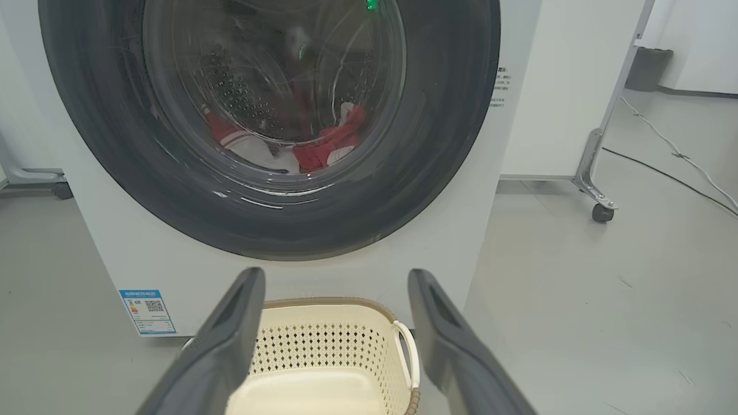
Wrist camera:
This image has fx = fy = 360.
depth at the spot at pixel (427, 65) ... 16.7 inches
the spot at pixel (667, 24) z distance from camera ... 114.8 inches
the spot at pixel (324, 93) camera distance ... 20.0 inches
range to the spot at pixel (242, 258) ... 20.9 inches
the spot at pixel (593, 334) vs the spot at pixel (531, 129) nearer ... The spot at pixel (593, 334)
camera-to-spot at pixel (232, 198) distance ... 18.1 inches
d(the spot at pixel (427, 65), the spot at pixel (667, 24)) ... 139.5 inches
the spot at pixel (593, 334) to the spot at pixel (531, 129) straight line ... 25.5 inches
